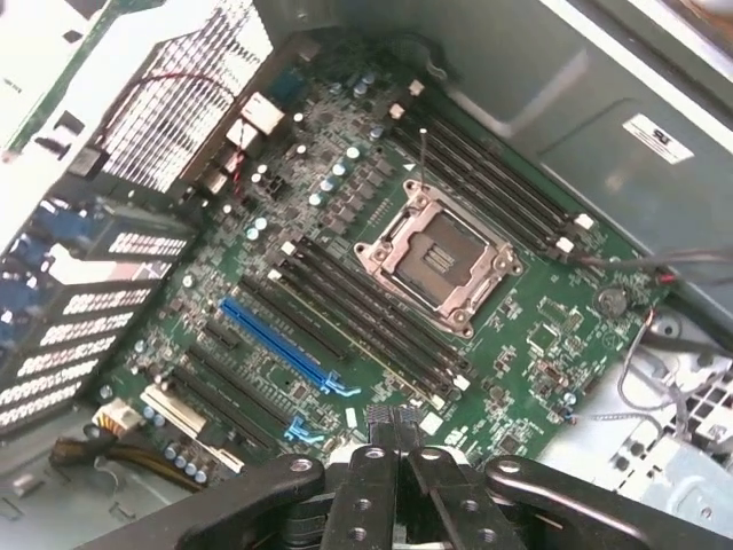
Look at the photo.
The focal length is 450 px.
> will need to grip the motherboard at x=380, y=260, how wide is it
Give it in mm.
311 millimeters
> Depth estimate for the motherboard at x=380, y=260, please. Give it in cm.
31.5 centimeters
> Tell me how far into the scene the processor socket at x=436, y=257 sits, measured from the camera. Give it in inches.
12.6 inches
